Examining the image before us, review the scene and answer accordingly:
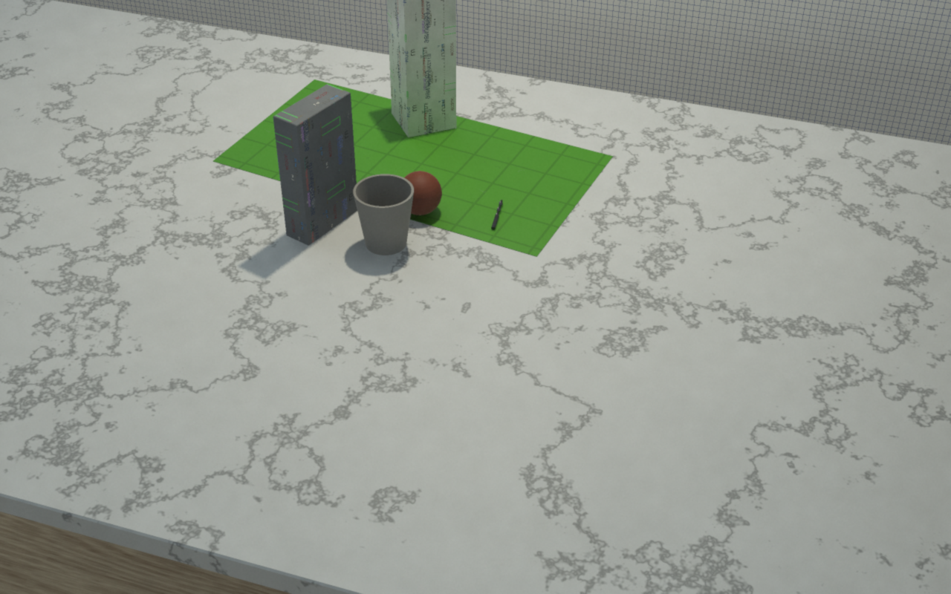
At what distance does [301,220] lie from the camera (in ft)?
4.871

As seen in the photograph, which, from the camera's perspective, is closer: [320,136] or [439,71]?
[320,136]

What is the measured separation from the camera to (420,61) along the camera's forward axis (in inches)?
64.58

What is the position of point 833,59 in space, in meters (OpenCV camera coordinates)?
(0.557, -0.370, 1.868)

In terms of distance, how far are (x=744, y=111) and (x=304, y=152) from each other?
853mm

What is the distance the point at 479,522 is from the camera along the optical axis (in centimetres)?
115.6

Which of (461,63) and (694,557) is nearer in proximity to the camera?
(694,557)

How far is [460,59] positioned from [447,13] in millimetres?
468

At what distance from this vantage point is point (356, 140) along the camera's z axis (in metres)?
1.700

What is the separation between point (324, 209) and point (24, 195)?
0.417 meters

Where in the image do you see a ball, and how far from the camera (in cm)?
[424,192], 151.8 cm

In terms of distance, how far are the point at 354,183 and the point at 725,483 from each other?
2.042 feet

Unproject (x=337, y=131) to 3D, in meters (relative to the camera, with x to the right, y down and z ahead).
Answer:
(-0.168, -0.202, 1.465)

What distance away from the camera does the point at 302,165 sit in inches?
56.37

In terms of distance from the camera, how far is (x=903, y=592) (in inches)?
43.07

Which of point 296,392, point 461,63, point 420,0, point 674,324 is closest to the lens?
point 296,392

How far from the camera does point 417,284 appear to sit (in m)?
1.444

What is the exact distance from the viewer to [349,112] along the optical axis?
1471 millimetres
